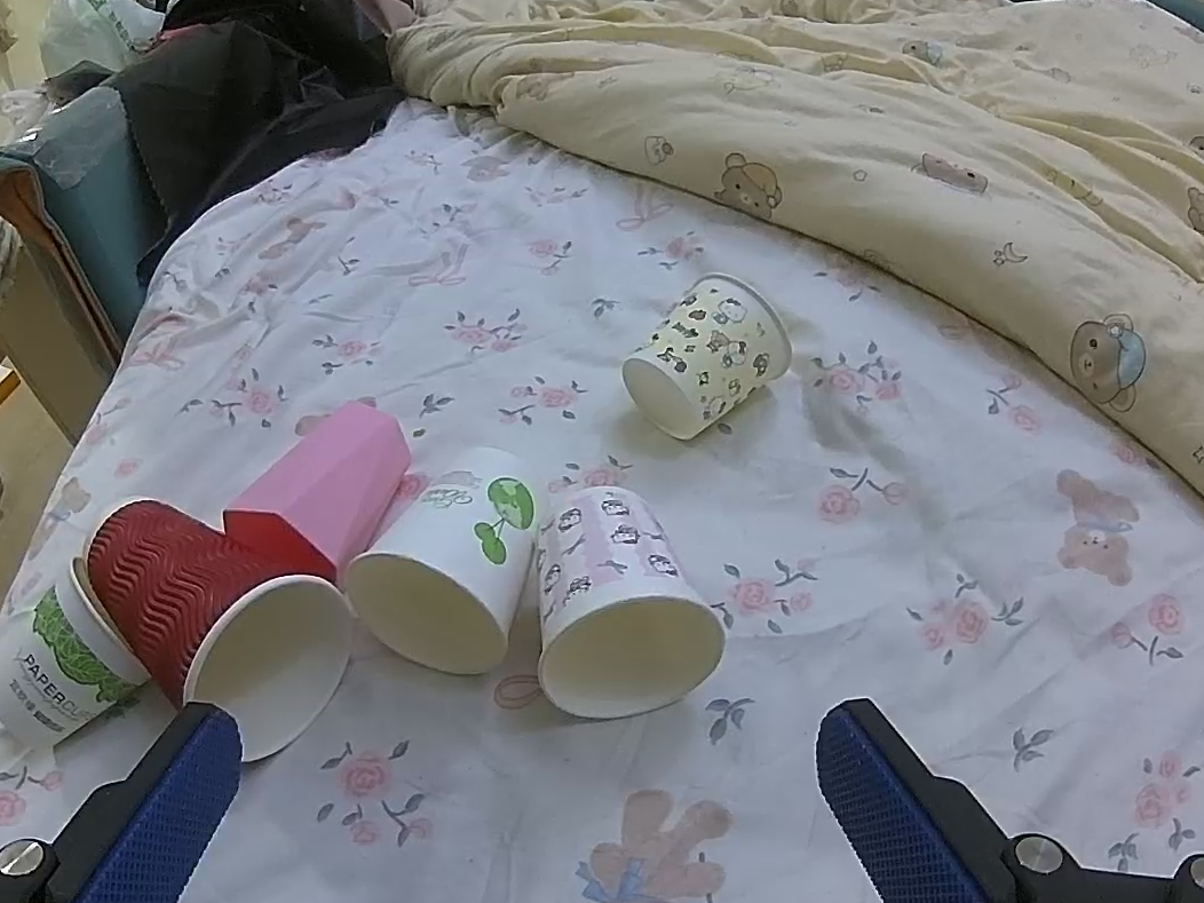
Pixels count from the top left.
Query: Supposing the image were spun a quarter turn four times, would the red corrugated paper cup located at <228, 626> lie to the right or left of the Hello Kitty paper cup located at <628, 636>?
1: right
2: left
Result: 2: left
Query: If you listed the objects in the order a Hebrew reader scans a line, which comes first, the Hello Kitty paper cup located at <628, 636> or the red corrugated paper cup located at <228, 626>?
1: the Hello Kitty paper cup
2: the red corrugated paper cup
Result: 1: the Hello Kitty paper cup
